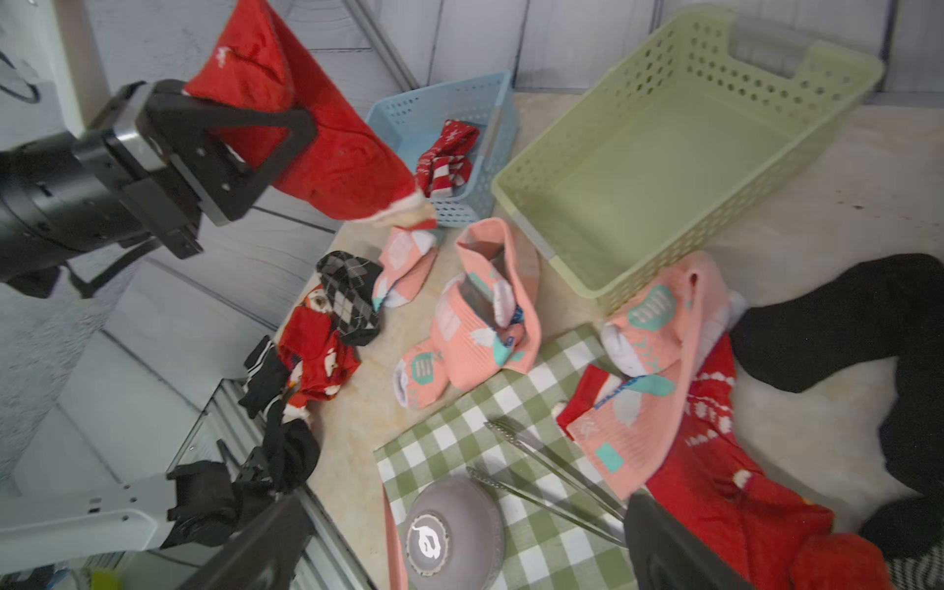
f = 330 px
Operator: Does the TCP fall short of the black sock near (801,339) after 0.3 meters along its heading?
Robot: no
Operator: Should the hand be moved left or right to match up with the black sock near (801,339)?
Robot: right
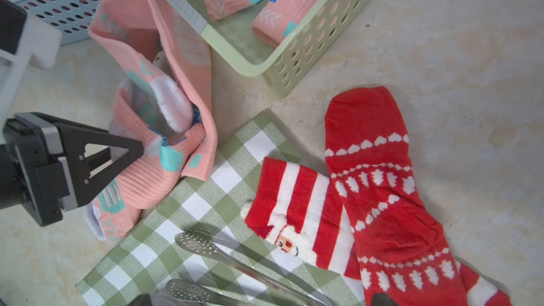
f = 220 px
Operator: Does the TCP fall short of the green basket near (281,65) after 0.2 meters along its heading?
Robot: no
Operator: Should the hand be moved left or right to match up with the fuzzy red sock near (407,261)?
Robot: right
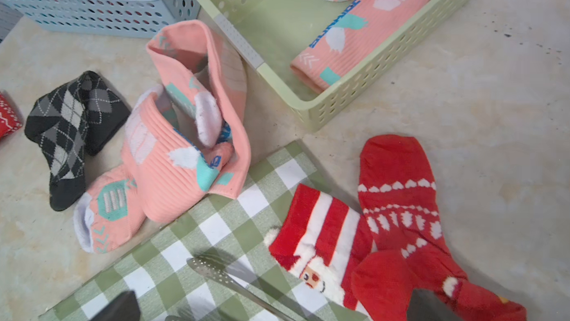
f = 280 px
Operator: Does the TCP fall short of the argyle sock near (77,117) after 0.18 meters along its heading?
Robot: yes
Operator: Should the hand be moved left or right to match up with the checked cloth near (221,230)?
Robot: left
